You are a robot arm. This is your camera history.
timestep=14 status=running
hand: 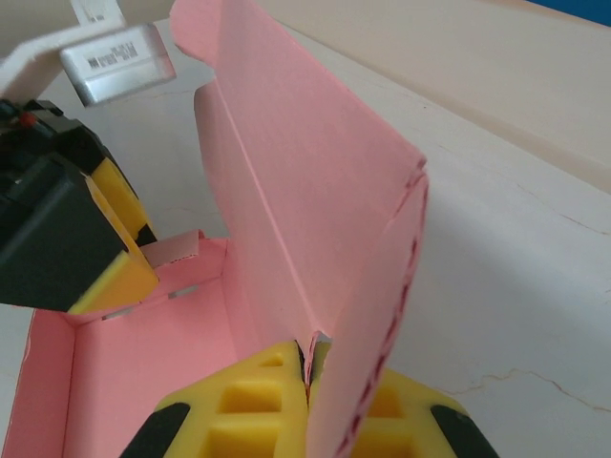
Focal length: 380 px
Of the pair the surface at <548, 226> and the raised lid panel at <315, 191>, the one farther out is the surface at <548, 226>.
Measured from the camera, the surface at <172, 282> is 239 mm away.
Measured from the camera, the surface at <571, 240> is 324 mm away.
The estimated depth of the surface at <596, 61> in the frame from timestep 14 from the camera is 334 mm.
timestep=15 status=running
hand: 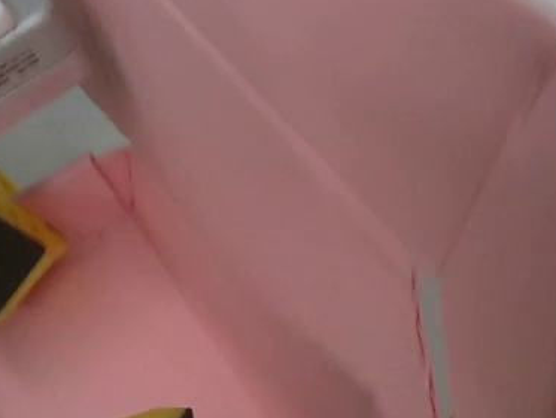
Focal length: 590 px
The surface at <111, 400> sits 221 mm from the camera.
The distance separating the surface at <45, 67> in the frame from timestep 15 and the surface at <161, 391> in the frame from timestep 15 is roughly 125 mm.
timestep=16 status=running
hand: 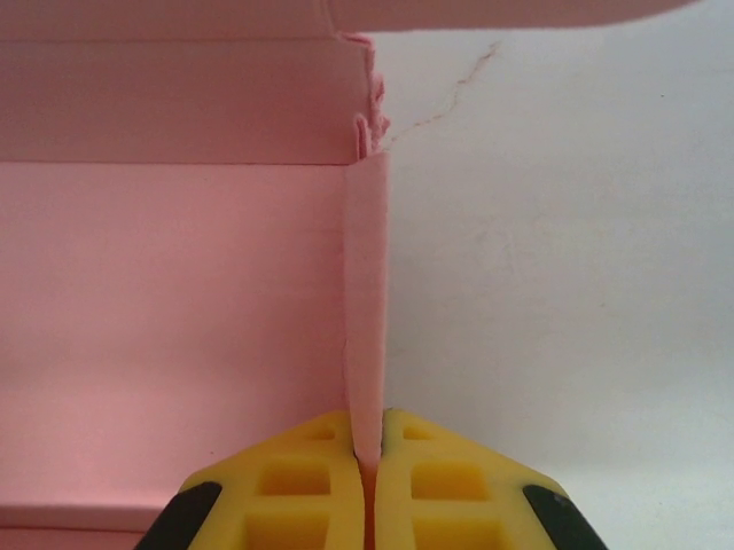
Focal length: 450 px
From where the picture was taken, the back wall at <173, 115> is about 120 mm away.
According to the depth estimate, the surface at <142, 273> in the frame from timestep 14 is 172 mm from the camera.
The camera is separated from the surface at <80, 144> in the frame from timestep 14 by 208 mm.
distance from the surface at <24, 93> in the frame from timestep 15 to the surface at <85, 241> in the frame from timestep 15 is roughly 108 mm
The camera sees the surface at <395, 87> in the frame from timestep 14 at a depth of 476 mm.
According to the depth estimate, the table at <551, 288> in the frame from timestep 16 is 127 mm from the camera.
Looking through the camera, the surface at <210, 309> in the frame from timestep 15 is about 227 mm away.
